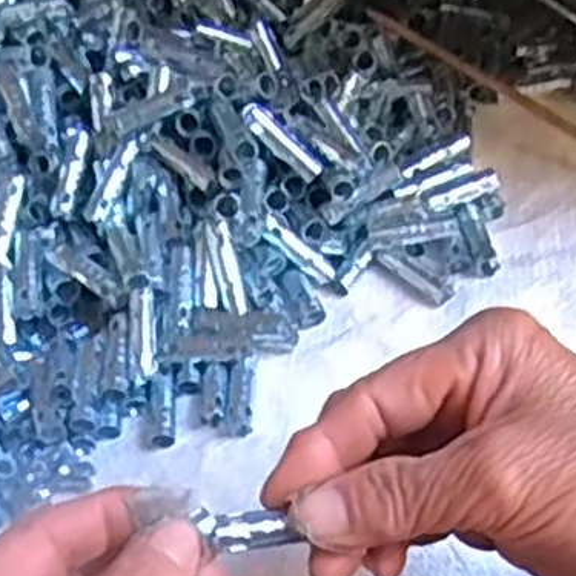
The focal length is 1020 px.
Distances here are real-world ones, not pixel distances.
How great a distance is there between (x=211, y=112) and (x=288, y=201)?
0.053 meters

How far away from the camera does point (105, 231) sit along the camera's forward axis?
17.87 inches

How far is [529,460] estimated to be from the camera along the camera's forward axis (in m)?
0.262

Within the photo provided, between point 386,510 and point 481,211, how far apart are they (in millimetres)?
219

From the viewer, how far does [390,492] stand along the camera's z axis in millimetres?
277

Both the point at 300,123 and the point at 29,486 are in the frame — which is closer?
the point at 29,486

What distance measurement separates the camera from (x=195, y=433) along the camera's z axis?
41.1 cm

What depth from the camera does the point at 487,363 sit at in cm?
28.4

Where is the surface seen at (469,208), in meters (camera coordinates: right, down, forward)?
(0.082, -0.036, 0.463)

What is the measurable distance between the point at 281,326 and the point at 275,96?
0.103 m

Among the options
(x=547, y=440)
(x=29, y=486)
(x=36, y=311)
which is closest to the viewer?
(x=547, y=440)

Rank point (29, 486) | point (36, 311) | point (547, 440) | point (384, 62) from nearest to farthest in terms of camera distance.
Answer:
point (547, 440) < point (29, 486) < point (36, 311) < point (384, 62)

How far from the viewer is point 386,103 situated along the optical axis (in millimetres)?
498

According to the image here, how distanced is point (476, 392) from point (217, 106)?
224mm

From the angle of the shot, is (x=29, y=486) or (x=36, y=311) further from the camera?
(x=36, y=311)

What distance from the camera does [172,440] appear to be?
0.410 meters

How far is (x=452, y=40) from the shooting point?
1.736 feet

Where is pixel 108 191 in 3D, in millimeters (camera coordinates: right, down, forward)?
(-79, -42, 459)

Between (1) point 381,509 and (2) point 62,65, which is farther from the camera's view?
(2) point 62,65

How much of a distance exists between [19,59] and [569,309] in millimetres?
273

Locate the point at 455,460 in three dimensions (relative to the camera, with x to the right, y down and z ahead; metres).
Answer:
(0.045, 0.046, 0.271)

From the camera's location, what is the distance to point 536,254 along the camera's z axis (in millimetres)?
447
